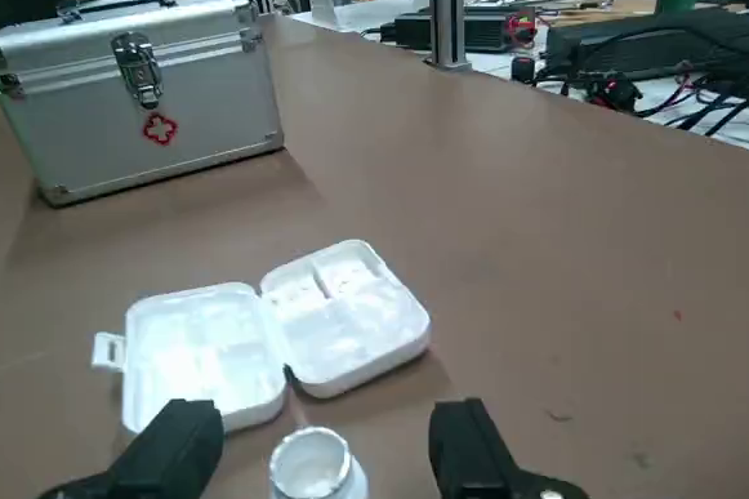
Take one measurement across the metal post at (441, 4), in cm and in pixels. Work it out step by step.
True size ~ 5.0 cm
Opposite edges: (429, 4), (463, 4)
Size in pixels = 463 - 429 = 34 px
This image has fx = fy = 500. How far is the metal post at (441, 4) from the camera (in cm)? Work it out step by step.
Depth = focal length * true size / size in pixels = 500 * 5.0 / 34 = 73.5 cm
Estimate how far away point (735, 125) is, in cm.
49.6
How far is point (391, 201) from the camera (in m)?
0.426
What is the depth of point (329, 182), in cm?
47.5
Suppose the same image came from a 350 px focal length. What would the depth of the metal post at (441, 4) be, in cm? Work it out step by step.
Depth = focal length * true size / size in pixels = 350 * 5.0 / 34 = 51.5 cm
